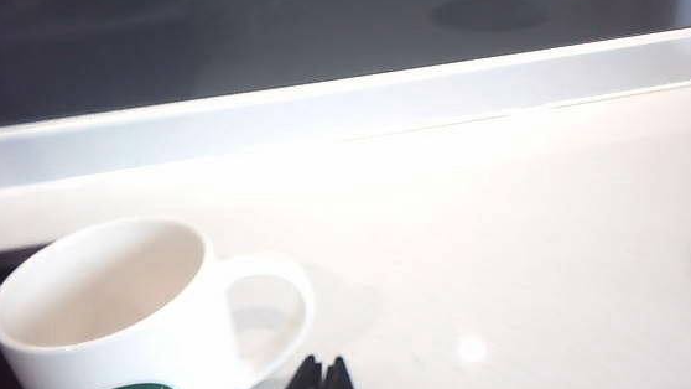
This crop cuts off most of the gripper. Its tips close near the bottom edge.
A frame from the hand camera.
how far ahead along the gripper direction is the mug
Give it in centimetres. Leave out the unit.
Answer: 7.6
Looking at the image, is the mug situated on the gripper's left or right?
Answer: left
